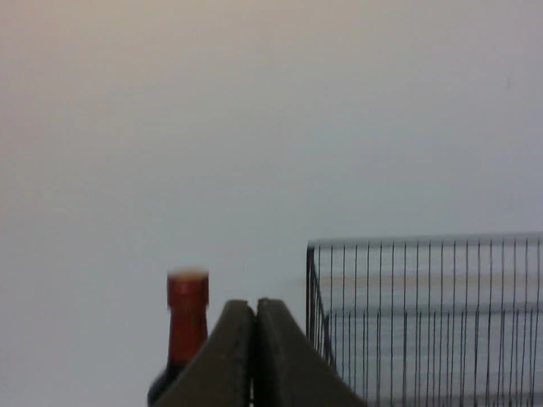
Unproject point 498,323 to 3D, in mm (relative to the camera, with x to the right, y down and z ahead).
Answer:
(263, 139, 611)

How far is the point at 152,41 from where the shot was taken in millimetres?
538

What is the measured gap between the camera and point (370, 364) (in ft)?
1.97

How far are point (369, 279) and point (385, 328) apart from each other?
2.42 inches

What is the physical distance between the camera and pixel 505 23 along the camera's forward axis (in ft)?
1.87

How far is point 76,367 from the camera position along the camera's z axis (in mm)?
573

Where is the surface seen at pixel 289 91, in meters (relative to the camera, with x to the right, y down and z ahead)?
(0.020, -0.121, 0.558)

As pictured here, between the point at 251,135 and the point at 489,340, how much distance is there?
1.200 ft

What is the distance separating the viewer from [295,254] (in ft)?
1.91

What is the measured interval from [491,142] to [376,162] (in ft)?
0.42

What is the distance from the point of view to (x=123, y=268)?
568 millimetres

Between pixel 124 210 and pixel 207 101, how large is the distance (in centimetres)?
15.1

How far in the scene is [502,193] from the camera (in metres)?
0.59

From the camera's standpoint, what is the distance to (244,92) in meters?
0.55

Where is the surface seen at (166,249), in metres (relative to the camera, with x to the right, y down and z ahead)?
(-0.119, 0.052, 0.570)

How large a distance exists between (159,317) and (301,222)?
19.6cm

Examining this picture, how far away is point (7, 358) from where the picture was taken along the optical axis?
1.846ft

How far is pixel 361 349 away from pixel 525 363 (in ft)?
0.64
